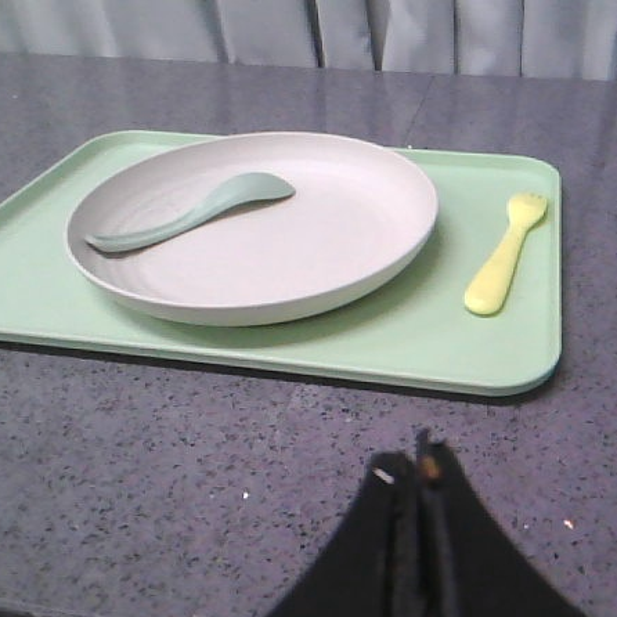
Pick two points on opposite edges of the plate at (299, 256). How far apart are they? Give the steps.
True size ≈ 21.5 cm
Opposite edges: (65, 241), (435, 218)
Size in pixels = √((435 - 65)² + (241 - 218)²) = 371 px
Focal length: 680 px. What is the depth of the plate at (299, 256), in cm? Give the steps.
Distance from the camera = focal length · true size / size in pixels = 680 · 21.5 / 371 = 39.4 cm
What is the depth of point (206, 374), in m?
0.35
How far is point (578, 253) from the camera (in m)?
0.44
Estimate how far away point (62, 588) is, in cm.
25.3
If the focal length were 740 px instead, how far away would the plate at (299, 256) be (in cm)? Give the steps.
Distance from the camera = focal length · true size / size in pixels = 740 · 21.5 / 371 = 42.9 cm
